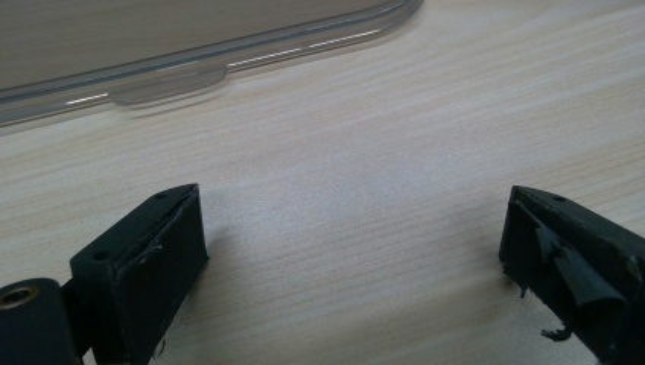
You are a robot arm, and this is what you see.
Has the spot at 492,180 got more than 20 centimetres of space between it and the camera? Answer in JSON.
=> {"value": false}
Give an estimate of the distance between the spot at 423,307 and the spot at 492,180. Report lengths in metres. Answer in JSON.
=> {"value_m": 0.049}
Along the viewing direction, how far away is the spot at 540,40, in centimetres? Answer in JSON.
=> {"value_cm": 14.0}
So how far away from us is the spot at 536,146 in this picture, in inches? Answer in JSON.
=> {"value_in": 4.6}
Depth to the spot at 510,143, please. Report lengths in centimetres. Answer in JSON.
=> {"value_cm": 11.6}
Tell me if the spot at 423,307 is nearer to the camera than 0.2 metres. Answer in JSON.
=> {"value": true}
